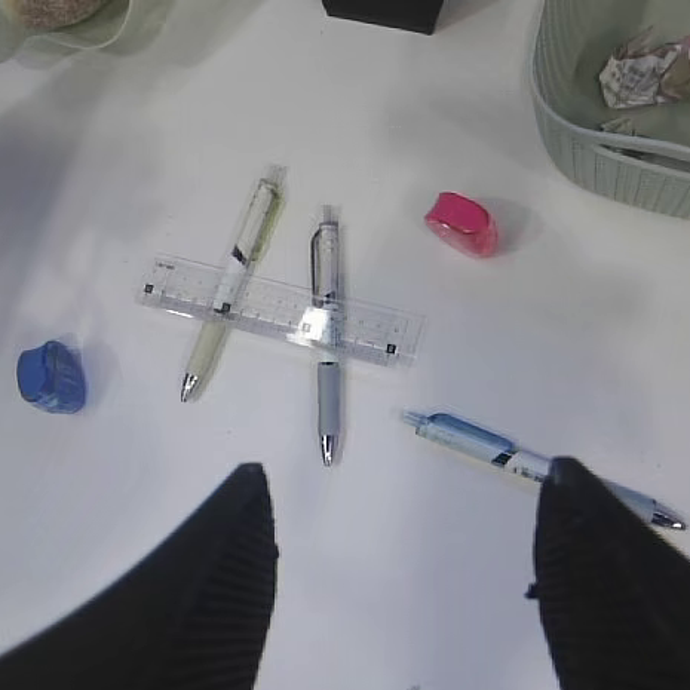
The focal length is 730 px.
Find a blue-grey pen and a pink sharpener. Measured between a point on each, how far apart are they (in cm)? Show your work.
Blue-grey pen: at (444, 429), depth ≈ 37.9 cm
Pink sharpener: at (457, 218), depth ≈ 37.9 cm
Difference in the image plane ≈ 11.0 cm
Depth difference = 37.9 - 37.9 = 0.0 cm
Straight-line distance = √(difference in the image plane² + depth difference²) = √(11.0² + 0.0²) = 11.0 cm
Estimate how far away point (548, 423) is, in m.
0.379
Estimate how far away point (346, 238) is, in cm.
42.5
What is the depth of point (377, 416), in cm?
39.6
